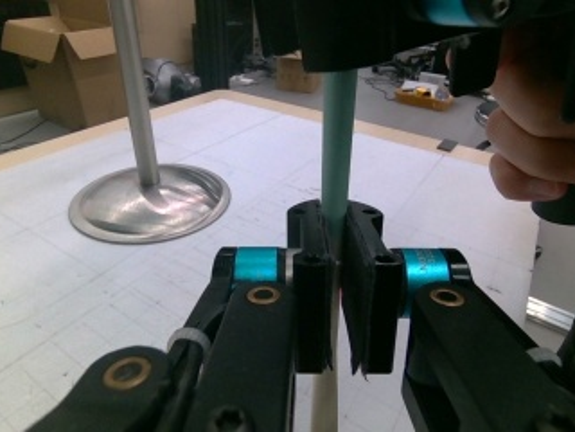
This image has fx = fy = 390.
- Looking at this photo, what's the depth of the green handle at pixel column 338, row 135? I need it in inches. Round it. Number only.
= 3
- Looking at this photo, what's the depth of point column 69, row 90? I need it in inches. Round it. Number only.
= 80
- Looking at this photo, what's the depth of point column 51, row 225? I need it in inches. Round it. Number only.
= 13
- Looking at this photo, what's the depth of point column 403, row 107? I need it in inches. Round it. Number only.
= 108
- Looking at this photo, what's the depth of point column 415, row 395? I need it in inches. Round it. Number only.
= 3
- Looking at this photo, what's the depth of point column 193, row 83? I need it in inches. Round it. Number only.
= 97
